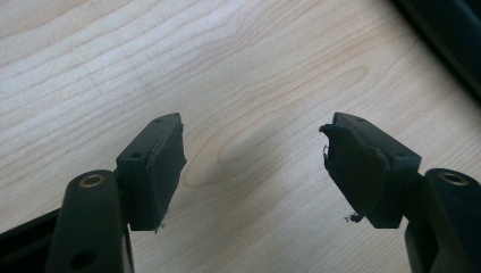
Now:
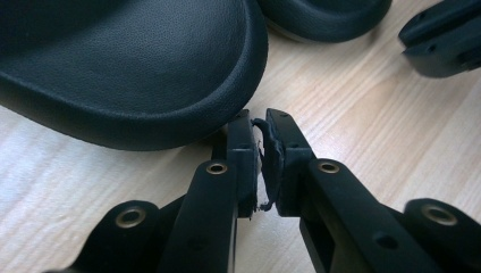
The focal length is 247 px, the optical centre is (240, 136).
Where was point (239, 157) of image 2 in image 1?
moved
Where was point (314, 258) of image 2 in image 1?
on the gripper
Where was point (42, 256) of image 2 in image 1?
out of view
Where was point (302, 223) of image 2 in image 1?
on the gripper
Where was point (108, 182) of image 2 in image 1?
out of view
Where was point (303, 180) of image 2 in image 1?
on the gripper
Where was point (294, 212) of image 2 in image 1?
on the gripper
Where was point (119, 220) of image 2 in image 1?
on the gripper
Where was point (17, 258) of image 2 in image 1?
out of view
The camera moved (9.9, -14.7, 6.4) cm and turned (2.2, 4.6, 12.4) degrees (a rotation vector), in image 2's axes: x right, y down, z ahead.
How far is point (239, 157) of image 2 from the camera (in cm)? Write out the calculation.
Match in image 1: it moved, so can't triangulate
Depth ≈ 8.0 cm
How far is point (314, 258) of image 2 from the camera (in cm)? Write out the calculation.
Match in image 1: it moves with the camera, so can't triangulate
Depth ≈ 7.1 cm
